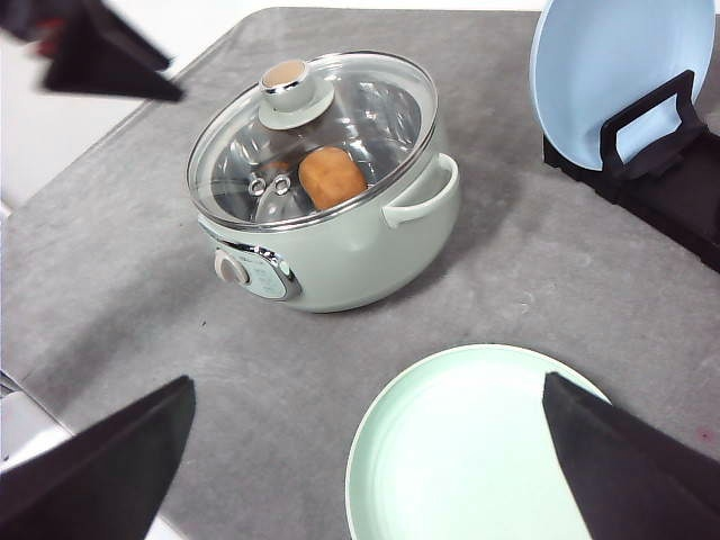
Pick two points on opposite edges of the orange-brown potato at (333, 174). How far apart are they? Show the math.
True span ≈ 5.4 cm
Edge pixels: (306, 190), (354, 162)
Span in pixels = sqrt((354 - 306)^2 + (190 - 162)^2) = 56 px
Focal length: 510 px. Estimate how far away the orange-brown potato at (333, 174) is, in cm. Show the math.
Distance from the camera = focal length * true span / span in pixels = 510 * 5.4 / 56 = 49.2 cm
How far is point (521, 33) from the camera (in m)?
0.72
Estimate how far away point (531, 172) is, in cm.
54.6
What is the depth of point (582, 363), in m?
0.40
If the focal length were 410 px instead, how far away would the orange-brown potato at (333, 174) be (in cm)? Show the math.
Distance from the camera = focal length * true span / span in pixels = 410 * 5.4 / 56 = 39.5 cm
